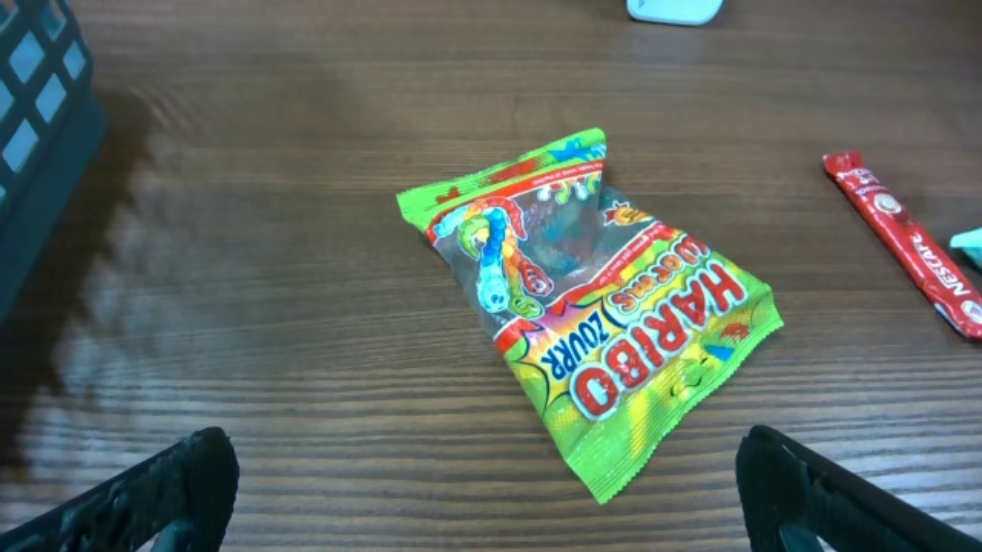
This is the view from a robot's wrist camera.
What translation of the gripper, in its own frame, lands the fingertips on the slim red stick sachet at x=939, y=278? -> 27.7 cm right / 6.3 cm down / 20.3 cm forward
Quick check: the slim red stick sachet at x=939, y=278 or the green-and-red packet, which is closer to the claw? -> The green-and-red packet
